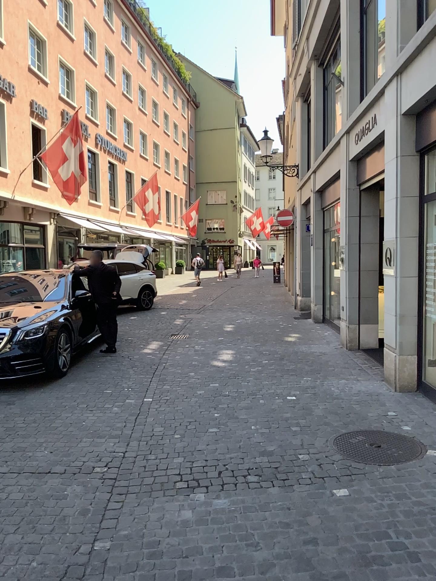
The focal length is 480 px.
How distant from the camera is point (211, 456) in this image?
12.6 ft

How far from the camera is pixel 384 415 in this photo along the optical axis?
15.2 feet

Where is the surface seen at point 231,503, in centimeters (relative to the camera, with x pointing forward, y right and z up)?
(310, 8, -138)

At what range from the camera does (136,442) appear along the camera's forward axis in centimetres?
414

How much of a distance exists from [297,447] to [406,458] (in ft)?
2.74

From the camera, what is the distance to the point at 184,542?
2.71m

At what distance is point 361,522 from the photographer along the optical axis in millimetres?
2848

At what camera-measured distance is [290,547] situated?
2.63 meters

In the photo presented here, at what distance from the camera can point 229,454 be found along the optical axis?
12.7ft

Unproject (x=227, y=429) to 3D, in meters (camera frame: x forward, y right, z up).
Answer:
(4.41, 0.07, -1.28)

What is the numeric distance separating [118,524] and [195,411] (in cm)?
205

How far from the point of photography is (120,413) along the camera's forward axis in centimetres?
487

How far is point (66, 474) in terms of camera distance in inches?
140

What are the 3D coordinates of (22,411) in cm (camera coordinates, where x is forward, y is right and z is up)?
(491, -199, -124)
